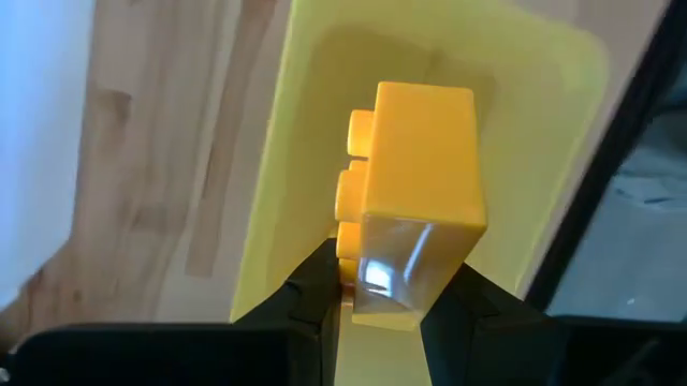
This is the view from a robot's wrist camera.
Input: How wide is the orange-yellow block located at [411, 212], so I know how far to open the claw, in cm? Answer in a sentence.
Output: My estimate is 2.9 centimeters.
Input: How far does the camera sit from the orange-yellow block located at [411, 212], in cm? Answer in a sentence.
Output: That's 5.7 centimeters.
